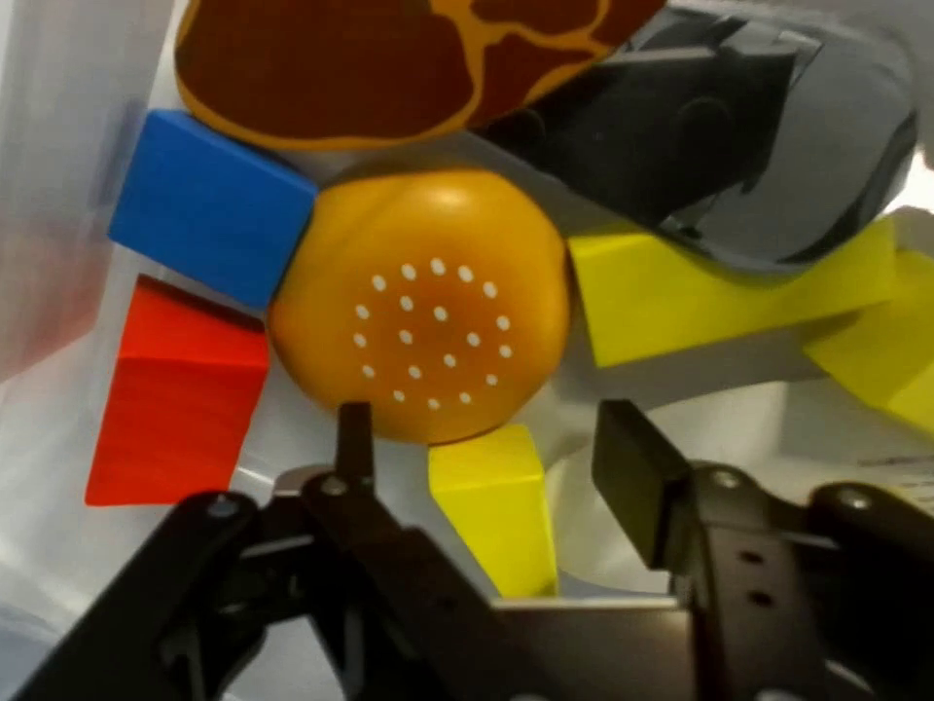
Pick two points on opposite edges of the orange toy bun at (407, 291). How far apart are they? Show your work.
Physical size: about 6.3 cm
Endpoints: (301, 244), (560, 359)
Size in the image = sqrt((560 - 301)^2 + (359 - 244)^2) = 283 px
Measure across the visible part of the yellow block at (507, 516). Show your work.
Physical size: about 2.2 cm
Endpoints: (457, 531), (548, 505)
Size in the image = sqrt((548 - 457)^2 + (531 - 505)^2) = 95 px
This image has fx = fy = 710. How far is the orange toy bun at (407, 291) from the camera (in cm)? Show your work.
Distance = focal length * physical size / size in the image = 710 * 6.3 / 283 = 15.8 cm
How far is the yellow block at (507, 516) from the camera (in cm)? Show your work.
Distance = focal length * physical size / size in the image = 710 * 2.2 / 95 = 16.4 cm
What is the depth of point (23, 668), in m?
0.26
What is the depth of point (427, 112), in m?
0.14
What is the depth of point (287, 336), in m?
0.17
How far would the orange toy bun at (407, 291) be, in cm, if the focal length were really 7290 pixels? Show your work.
Distance = focal length * physical size / size in the image = 7290 * 6.3 / 283 = 162.3 cm
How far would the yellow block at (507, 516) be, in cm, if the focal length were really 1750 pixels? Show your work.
Distance = focal length * physical size / size in the image = 1750 * 2.2 / 95 = 40.5 cm
